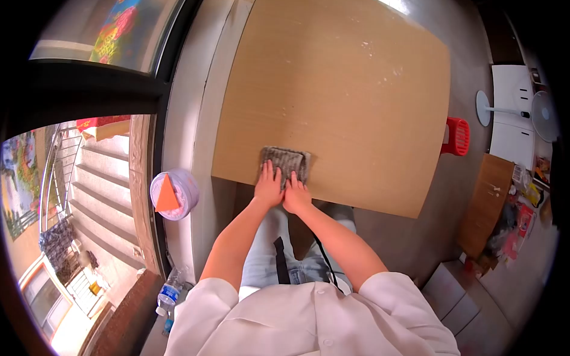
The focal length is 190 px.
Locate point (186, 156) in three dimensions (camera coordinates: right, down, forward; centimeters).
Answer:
(-26.6, -6.0, 45.2)

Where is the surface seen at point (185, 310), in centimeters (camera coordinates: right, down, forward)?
(-13.1, 17.5, 17.2)

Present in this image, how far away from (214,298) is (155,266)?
62.6 centimetres

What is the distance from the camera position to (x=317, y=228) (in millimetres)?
409

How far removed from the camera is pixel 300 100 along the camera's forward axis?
21.99 inches

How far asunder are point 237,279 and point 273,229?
318 mm

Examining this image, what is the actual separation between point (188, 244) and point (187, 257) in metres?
0.057

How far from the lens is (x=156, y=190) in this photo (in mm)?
408

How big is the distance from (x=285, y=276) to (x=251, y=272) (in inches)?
4.67

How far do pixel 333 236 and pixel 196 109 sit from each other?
1.479 ft

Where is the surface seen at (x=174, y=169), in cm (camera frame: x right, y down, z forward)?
(-30.8, -2.5, 45.0)

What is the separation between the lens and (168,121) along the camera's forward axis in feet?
1.391

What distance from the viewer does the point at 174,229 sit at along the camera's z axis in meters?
0.520

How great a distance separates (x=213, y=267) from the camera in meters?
0.271

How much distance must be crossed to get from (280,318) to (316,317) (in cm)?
5.8

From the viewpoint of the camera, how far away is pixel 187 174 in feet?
1.448

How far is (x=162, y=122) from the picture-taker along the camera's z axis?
1.369 ft

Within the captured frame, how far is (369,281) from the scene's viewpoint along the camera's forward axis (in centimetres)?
24.6
